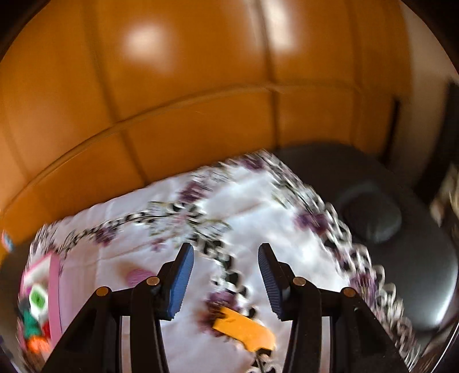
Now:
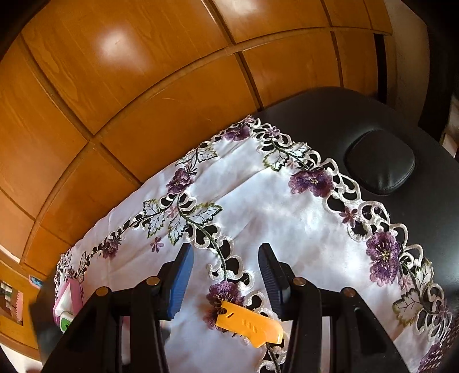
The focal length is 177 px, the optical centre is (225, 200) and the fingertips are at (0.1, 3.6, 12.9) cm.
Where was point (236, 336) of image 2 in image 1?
[228, 341]
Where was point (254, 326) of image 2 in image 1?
[251, 331]
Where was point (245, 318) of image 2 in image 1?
[242, 323]
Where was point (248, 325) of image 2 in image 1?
[245, 331]
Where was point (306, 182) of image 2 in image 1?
[307, 221]
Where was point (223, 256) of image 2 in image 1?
[224, 268]
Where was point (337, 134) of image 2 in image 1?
[339, 186]
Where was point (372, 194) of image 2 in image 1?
[360, 241]
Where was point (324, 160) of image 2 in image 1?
[325, 204]
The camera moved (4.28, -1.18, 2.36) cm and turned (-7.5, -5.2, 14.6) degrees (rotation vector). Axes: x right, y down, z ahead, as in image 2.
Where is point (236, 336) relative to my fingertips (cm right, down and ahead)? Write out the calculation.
In image 1: (228, 341)
Lens distortion: too large to triangulate
Depth ≈ 14.6 cm
Right of the camera ≈ 1.1 cm
Down from the camera ≈ 14.3 cm
From the fingertips = (right, down, depth) - fingertips = (1.1, 14.3, 14.6) - (0.1, 3.6, 12.9) = (1.0, 10.7, 1.7) cm
Is that point where the fingertips would close? no
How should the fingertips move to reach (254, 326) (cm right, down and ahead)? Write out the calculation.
In image 1: (251, 331)
Lens distortion: too large to triangulate
Depth ≈ 12.7 cm
Right of the camera ≈ 2.6 cm
Down from the camera ≈ 11.2 cm
From the fingertips = (right, down, depth) - fingertips = (2.6, 11.2, 12.7) - (0.1, 3.6, 12.9) = (2.5, 7.6, -0.2) cm
Is that point where the fingertips would close? no
